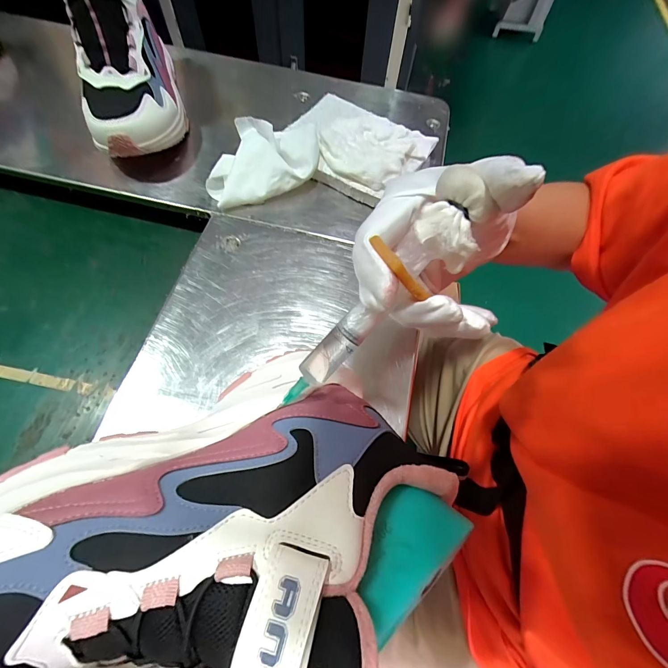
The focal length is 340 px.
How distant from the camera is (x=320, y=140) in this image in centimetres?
37.2

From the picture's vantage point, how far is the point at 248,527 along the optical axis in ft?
0.43

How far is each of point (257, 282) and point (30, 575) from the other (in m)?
0.25

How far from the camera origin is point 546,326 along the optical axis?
52.5 cm

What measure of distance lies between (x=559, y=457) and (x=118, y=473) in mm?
251

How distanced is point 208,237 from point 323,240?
0.386 ft

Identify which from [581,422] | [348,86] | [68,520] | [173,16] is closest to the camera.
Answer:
[68,520]

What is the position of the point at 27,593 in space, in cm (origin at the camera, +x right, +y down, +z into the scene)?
(-10.4, 8.8, 11.4)

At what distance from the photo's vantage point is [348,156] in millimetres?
362

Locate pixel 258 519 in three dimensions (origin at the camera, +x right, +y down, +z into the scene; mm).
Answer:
(-30, 74, 134)

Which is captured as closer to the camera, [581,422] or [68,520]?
[68,520]

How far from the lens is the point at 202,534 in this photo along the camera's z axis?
129mm

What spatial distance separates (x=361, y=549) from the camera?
0.13 m

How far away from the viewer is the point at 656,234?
0.23 metres

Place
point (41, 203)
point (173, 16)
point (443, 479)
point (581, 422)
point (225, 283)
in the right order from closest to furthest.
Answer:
point (443, 479) → point (581, 422) → point (225, 283) → point (41, 203) → point (173, 16)

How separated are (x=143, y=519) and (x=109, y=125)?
0.37 m

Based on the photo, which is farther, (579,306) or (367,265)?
(579,306)

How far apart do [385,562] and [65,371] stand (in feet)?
1.07

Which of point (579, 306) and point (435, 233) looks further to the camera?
point (579, 306)

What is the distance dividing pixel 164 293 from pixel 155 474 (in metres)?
0.25

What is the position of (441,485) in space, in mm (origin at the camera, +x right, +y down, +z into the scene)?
(54, 76, 167)

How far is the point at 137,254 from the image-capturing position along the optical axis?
373 millimetres

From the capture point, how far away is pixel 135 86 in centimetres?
34.9
